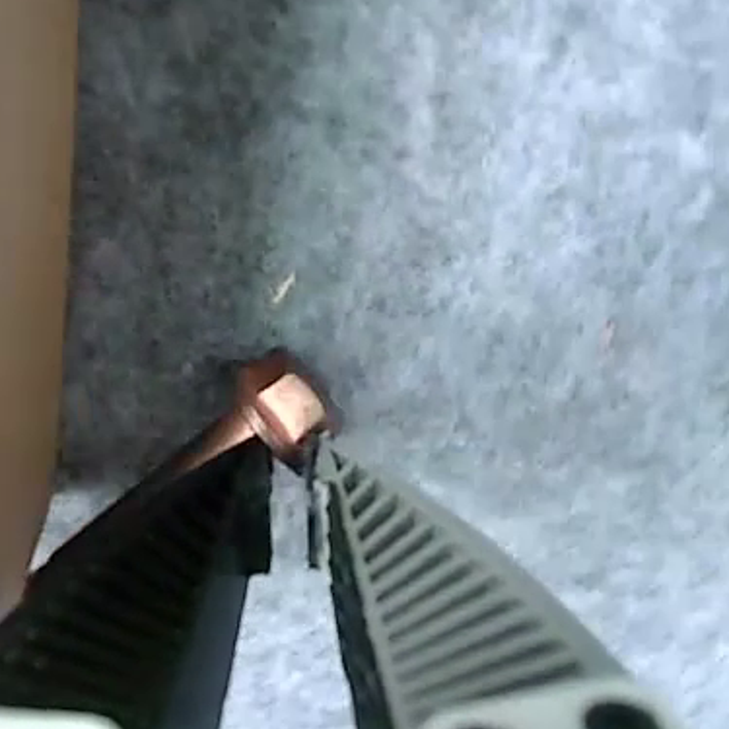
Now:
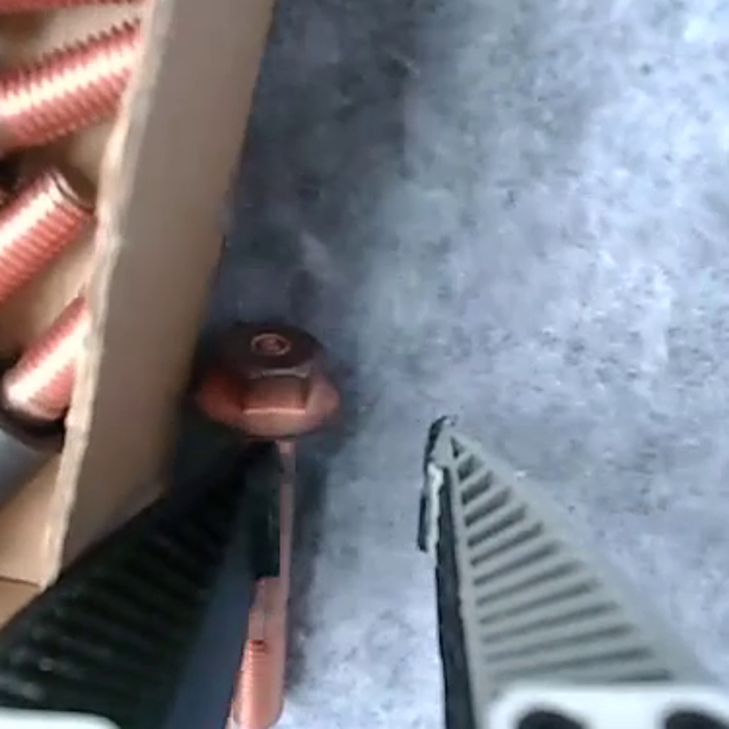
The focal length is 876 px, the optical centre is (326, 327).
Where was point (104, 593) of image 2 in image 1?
on the gripper
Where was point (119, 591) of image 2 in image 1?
on the gripper
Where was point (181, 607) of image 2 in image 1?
on the gripper
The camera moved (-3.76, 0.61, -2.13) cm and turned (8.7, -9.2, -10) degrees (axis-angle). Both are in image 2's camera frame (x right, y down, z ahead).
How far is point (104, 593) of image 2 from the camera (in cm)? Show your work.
Match in image 1: it moves with the camera, so can't triangulate
Estimated depth ≈ 9.6 cm
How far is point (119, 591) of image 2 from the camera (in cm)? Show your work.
Match in image 1: it moves with the camera, so can't triangulate
Estimated depth ≈ 9.6 cm
